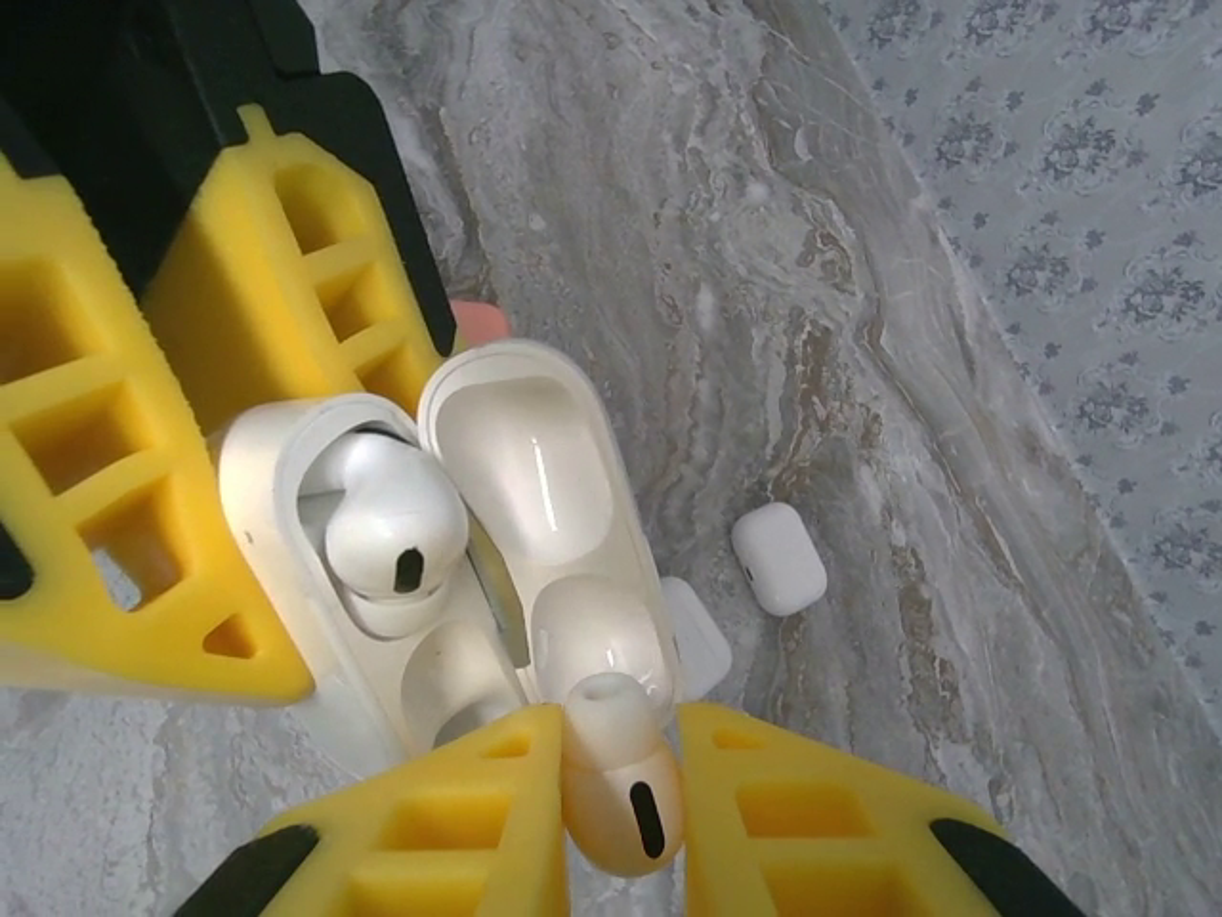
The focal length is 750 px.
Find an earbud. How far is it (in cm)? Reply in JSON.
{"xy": [396, 535], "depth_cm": 7.6}
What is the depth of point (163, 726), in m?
0.29
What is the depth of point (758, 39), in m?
0.57
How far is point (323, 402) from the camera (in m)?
0.08
